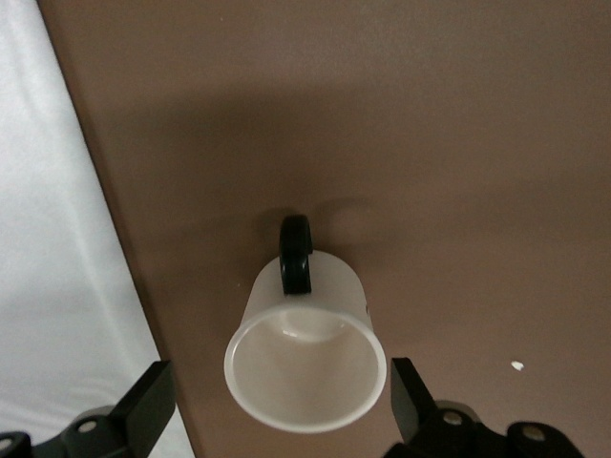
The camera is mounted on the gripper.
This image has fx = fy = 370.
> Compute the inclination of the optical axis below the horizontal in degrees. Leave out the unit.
69
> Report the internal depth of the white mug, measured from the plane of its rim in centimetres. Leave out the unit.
7.9
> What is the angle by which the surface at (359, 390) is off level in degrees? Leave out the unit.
89
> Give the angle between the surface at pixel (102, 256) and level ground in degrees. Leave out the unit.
0
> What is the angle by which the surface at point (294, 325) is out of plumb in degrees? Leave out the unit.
86
